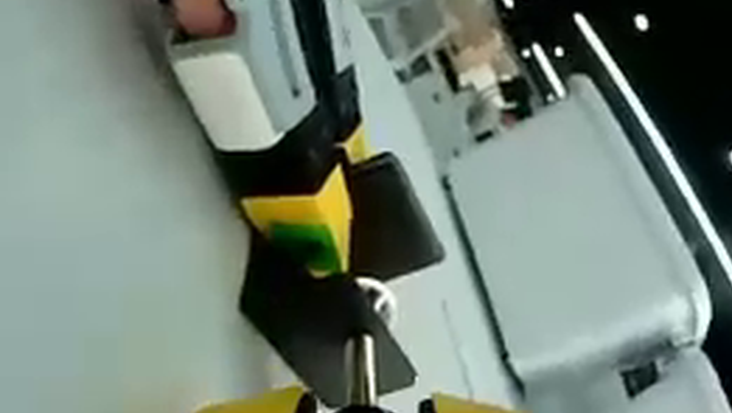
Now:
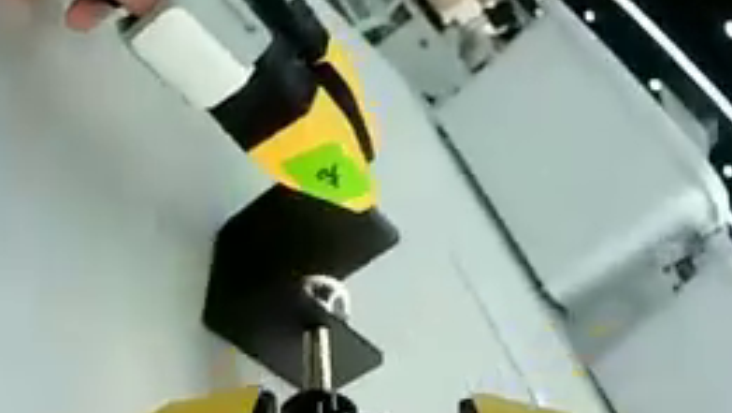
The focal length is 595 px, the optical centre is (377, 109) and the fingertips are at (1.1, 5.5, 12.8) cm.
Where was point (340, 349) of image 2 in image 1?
[383, 361]
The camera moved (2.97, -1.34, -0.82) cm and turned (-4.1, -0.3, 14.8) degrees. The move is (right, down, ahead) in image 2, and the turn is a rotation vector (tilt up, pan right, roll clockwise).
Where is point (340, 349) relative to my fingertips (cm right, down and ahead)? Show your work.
Same point in image 1: (383, 361)
Lens distortion: noticeable, but triangulation still works here
Without the rotation = (383, 361) rotated by (4.1, 0.3, -14.8) degrees = (443, 303)
Disparity in x = 443 - 340 = 103 px
Pixels from centre = 443 - 377 = 66 px
Depth = (focal length · move right - pixels from centre · move ahead) / disparity = (595 · 2.97 - 66 · (-0.82)) / 103 = (1767.15 - (-54.12)) / 103 = 1821.27 / 103 = 17.7 cm
Right of the camera ≈ -1.2 cm
Down from the camera ≈ 7.6 cm
Offset = (right, down, depth) - fingertips = (-1.2, 7.6, 17.7) - (1.1, 5.5, 12.8) = (-2.3, 2.1, 4.9) cm
Is that point where the fingertips would close? no
